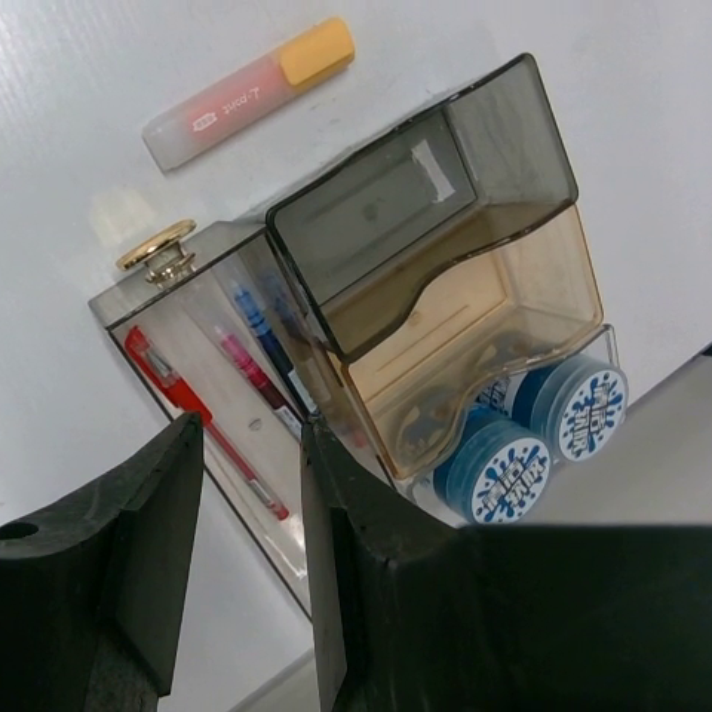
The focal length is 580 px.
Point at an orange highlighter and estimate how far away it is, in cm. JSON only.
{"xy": [248, 92], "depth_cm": 27.8}
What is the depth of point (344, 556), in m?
0.075
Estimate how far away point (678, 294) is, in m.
0.463
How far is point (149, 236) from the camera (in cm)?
28.8
